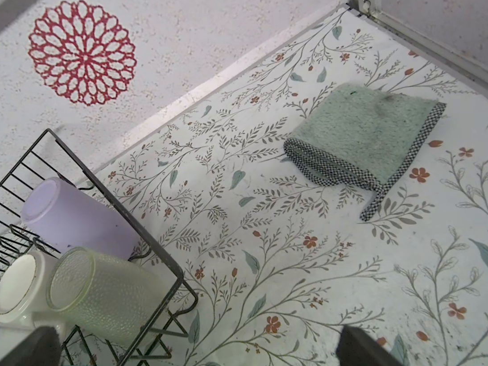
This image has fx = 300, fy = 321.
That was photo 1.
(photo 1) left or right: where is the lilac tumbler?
left
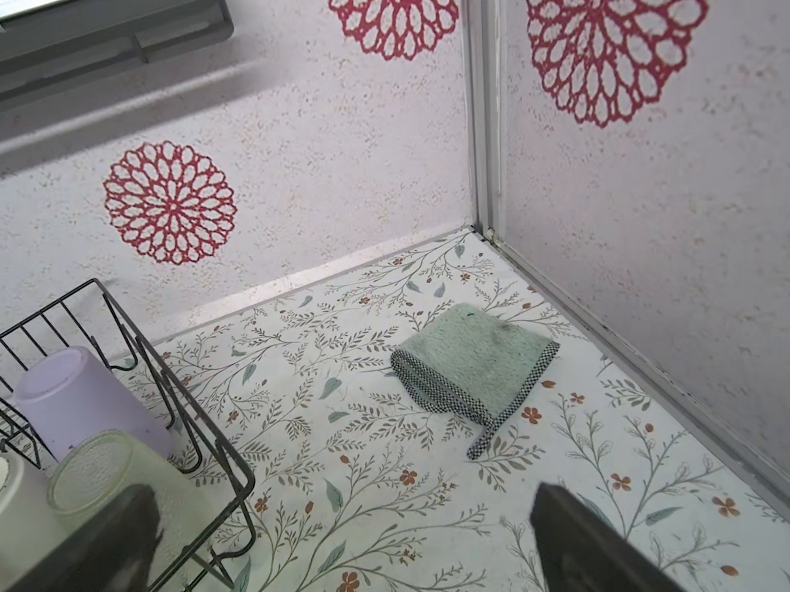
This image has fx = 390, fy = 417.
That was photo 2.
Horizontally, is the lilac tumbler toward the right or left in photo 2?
left
